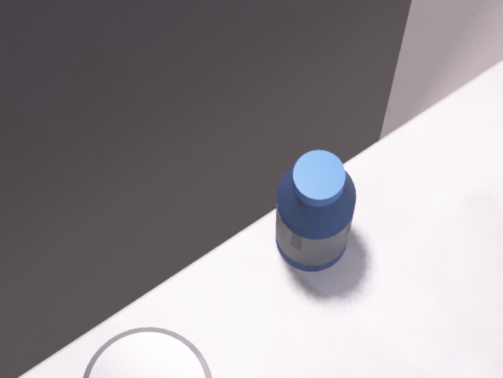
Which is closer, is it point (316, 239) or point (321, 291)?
point (316, 239)

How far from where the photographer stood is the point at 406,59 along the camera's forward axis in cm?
172.9

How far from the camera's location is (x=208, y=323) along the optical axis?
2.893ft

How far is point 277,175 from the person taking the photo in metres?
1.421

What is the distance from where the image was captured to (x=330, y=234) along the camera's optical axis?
819 millimetres

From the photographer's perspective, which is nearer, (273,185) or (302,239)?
(302,239)

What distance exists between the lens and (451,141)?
92.2 centimetres

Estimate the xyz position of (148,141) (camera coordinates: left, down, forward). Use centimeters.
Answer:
(8.4, -3.9, 112.0)

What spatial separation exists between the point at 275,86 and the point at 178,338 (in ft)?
1.520

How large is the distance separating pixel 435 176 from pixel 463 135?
3.5 centimetres

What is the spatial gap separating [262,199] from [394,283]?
22.93 inches

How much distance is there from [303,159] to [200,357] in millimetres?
128

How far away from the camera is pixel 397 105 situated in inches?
67.26

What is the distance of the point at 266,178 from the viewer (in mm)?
1406

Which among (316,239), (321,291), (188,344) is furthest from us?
(321,291)

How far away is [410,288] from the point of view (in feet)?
2.916

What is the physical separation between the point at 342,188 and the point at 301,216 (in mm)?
34

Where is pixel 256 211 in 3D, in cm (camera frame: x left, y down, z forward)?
(-0.6, 2.4, 148.8)

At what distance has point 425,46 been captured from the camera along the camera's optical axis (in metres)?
1.735

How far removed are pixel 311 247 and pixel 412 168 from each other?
0.374 ft

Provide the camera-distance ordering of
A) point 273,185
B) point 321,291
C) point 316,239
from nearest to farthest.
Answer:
point 316,239, point 321,291, point 273,185

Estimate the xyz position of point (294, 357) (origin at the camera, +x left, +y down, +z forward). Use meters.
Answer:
(-0.027, 0.107, 0.874)
